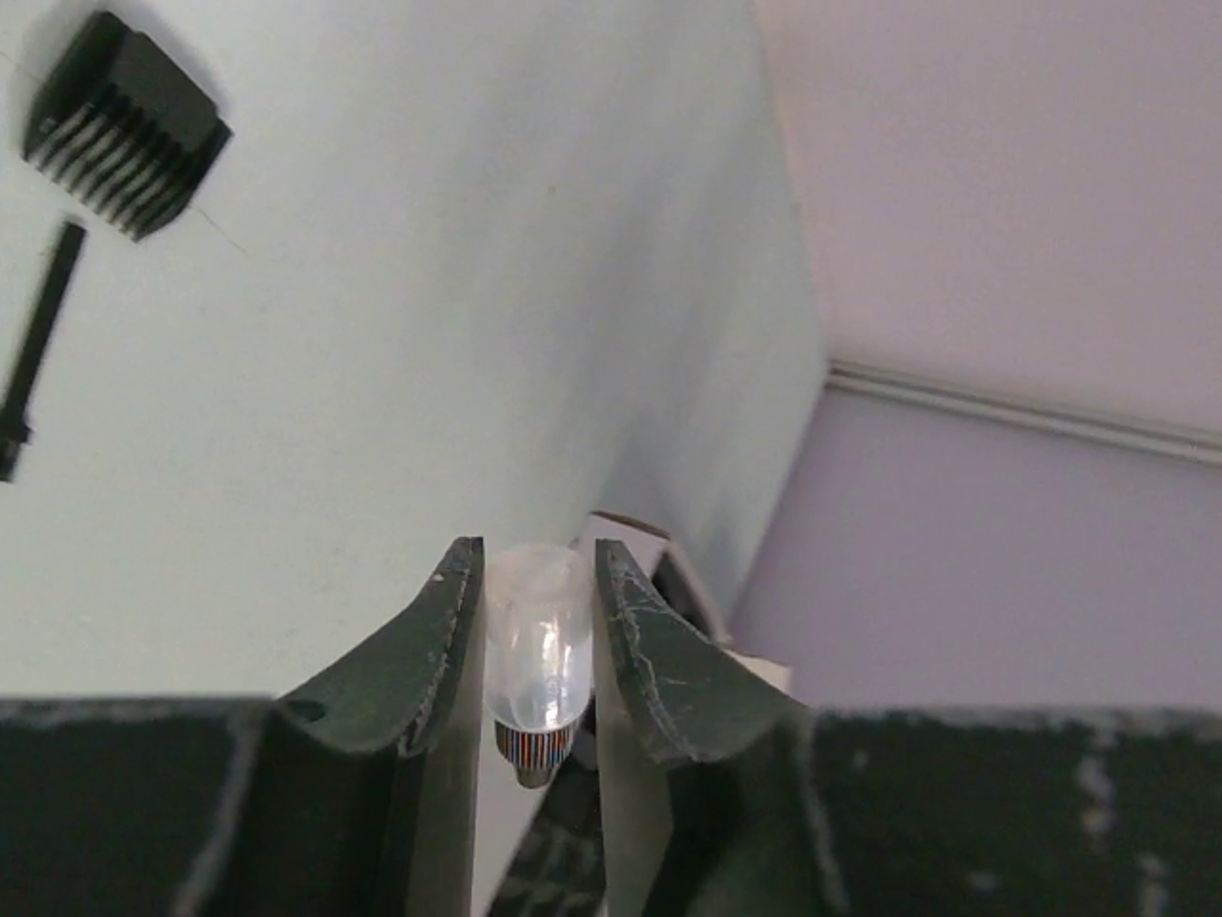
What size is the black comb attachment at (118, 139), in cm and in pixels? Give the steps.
True span ≈ 5.0 cm
Edges: (78, 197), (173, 63)
Span in the image = √((173 - 78)² + (197 - 63)²) = 164 px
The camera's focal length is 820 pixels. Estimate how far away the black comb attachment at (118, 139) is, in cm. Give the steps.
Distance from the camera = focal length × true span / span in the image = 820 × 5.0 / 164 = 25.0 cm
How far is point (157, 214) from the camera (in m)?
0.259
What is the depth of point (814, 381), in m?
0.936
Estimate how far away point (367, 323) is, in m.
0.352
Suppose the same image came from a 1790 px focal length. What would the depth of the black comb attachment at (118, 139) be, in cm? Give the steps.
Distance from the camera = focal length × true span / span in the image = 1790 × 5.0 / 164 = 54.6 cm
